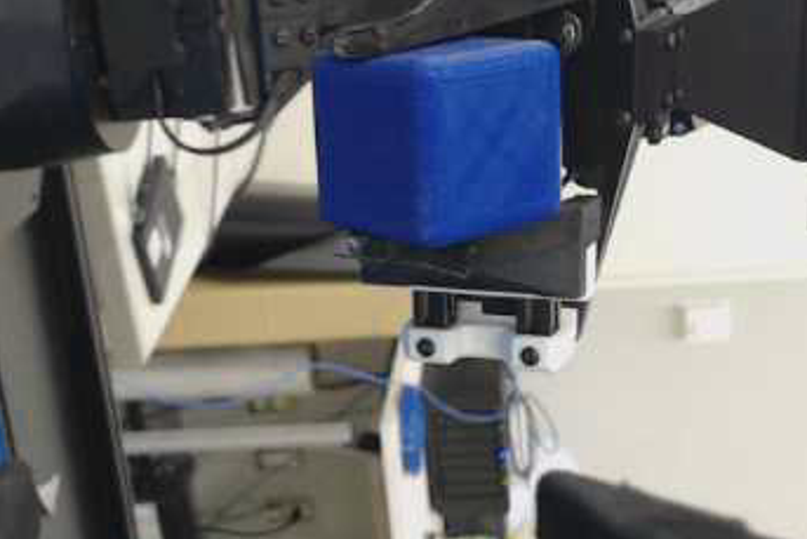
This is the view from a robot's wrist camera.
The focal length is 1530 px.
Question: From the camera, how far is the blue block at column 441, row 132 (centimeters)?
Answer: Roughly 32.0 cm

Question: What's the actual width across the blue block at column 441, row 132 (centimeters)?
Answer: Roughly 5.4 cm

